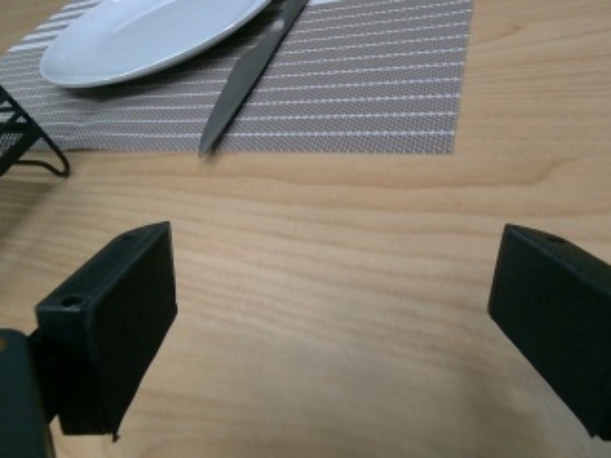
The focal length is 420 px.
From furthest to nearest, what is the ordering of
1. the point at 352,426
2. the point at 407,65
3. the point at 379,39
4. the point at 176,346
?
the point at 379,39
the point at 407,65
the point at 176,346
the point at 352,426

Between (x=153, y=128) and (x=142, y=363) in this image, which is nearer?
(x=142, y=363)

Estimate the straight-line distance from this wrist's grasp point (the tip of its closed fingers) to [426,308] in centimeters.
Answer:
3.7

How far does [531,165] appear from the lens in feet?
0.488

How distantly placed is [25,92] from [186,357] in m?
0.302

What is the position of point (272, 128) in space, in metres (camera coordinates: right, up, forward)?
(-0.016, 0.049, 0.201)

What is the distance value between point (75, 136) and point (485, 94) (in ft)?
0.747

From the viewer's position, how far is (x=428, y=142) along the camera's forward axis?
0.552ft

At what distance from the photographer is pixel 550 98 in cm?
16.7

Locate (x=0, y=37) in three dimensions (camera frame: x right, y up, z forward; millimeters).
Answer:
(-343, 216, 451)

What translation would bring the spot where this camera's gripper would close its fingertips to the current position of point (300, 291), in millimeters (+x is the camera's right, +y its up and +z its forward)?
(-7, -12, 27)

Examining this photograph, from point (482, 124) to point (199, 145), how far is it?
0.130 m

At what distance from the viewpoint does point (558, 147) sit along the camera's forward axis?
0.492ft

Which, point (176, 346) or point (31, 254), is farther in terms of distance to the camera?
point (31, 254)

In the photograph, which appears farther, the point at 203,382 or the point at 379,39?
the point at 379,39

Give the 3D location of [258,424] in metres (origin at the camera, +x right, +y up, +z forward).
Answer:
(-0.013, -0.055, 0.115)

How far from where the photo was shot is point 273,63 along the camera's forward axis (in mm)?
242

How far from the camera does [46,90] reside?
30.8cm

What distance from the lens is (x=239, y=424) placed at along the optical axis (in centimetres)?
11.6

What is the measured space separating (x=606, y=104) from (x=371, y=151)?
8.8 centimetres

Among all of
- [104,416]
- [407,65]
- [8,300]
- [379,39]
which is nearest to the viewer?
[104,416]

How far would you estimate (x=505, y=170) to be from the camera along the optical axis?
0.492ft

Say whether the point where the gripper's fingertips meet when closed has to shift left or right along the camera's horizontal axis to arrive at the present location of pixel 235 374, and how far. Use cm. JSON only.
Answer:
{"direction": "left", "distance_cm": 2.6}

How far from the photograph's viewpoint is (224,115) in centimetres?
21.2

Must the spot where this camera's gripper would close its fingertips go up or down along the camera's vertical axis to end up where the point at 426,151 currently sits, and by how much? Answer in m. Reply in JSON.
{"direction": "up", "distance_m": 0.039}

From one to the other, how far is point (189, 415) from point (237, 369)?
0.74 inches

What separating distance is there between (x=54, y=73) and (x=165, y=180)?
16.0cm
